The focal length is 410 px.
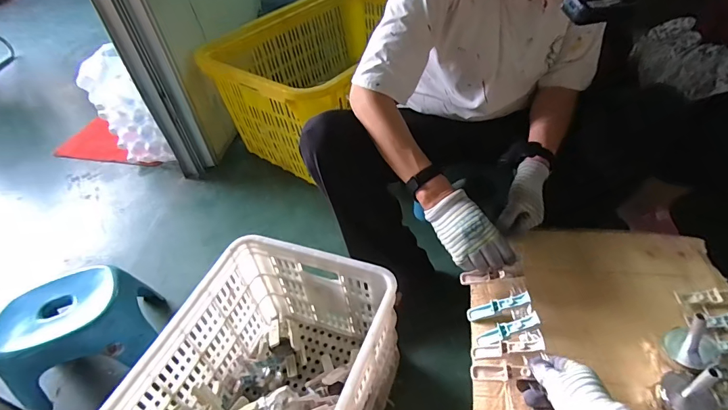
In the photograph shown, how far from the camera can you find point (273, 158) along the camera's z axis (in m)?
1.471

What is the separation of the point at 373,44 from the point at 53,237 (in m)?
1.185

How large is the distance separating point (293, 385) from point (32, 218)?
1143 millimetres

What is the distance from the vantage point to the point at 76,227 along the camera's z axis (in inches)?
51.07

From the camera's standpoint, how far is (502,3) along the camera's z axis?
739 millimetres

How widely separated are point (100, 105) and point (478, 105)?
1259mm

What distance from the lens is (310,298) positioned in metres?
0.923

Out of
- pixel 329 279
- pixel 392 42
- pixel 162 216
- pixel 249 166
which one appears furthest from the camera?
pixel 249 166

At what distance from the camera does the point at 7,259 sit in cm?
117.6

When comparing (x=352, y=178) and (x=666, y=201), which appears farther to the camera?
(x=666, y=201)

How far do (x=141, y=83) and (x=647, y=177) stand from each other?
59.08 inches

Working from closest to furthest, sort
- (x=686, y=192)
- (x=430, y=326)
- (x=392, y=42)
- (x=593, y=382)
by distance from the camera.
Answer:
(x=593, y=382) < (x=392, y=42) < (x=430, y=326) < (x=686, y=192)

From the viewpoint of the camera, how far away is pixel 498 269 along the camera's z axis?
0.659 metres

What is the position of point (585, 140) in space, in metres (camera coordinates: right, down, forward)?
(0.628, -0.183, 1.149)

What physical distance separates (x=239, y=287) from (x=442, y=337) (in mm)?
474

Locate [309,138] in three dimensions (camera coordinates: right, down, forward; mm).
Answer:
(-99, -121, 735)

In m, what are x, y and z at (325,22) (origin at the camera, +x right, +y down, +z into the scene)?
(-0.170, -0.796, 1.770)

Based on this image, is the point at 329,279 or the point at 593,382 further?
the point at 329,279

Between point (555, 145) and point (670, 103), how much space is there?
1.410 ft

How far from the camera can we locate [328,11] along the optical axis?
5.776ft

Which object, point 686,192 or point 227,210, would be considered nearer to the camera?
point 686,192

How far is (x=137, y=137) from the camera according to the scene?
4.891 feet

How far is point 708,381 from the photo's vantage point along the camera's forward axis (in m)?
0.470
